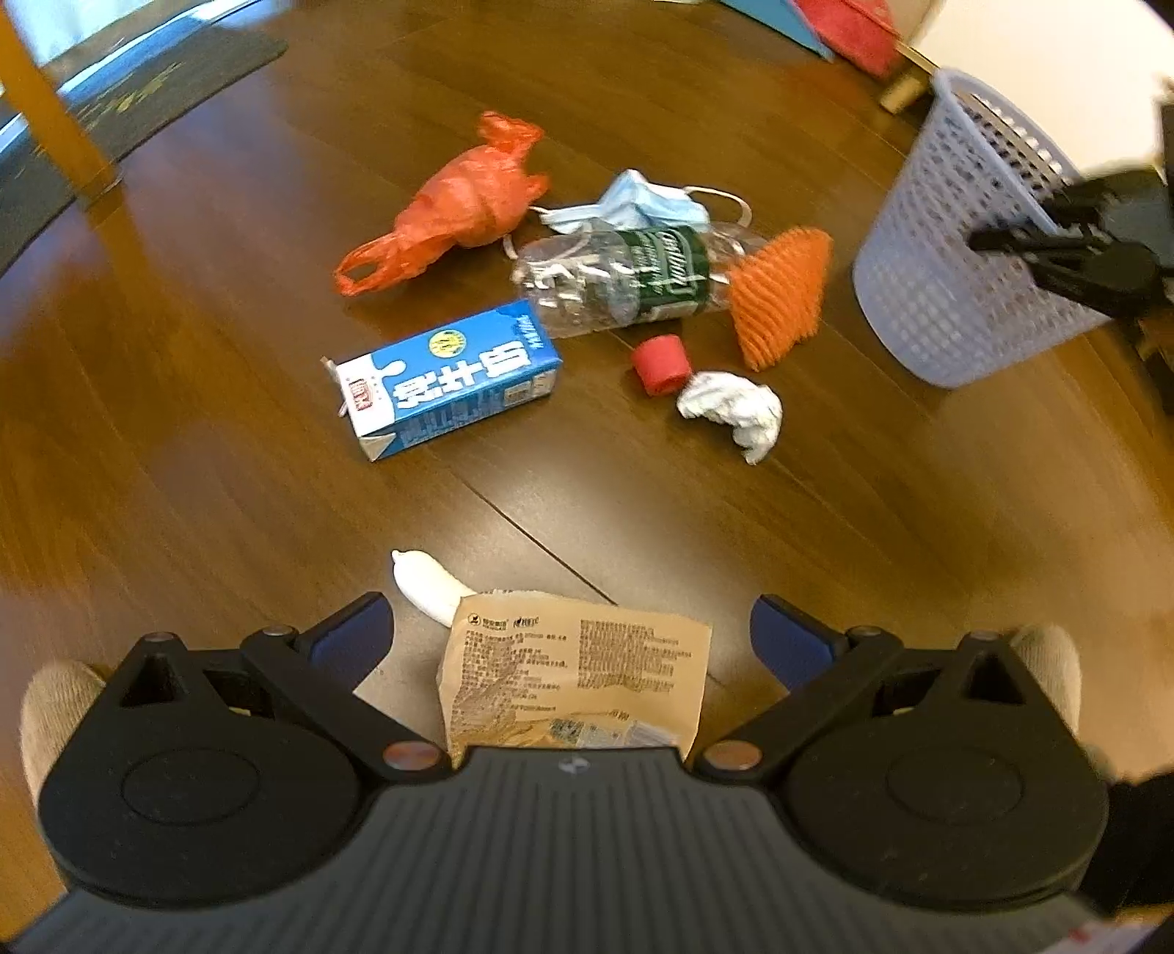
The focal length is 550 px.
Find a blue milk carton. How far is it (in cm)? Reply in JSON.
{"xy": [425, 385], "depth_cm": 28.8}
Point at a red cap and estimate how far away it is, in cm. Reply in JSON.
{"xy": [662, 362], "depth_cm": 33.2}
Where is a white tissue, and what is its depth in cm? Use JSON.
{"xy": [727, 398], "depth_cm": 32.6}
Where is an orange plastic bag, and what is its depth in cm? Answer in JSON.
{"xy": [483, 194], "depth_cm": 33.1}
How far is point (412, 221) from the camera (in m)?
0.310
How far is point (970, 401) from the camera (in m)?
0.408
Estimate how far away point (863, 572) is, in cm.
33.1
